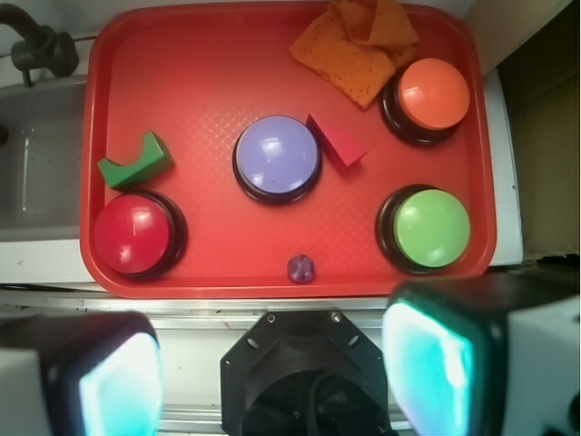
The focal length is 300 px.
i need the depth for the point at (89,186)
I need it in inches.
It's about 11.2in away.
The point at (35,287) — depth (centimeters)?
About 29.5cm.
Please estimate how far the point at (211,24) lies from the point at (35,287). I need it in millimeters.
About 336mm apart.
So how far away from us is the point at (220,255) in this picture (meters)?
Looks like 0.294m.
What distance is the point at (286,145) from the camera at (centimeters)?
Maybe 26.9cm.
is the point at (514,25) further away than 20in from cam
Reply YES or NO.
NO
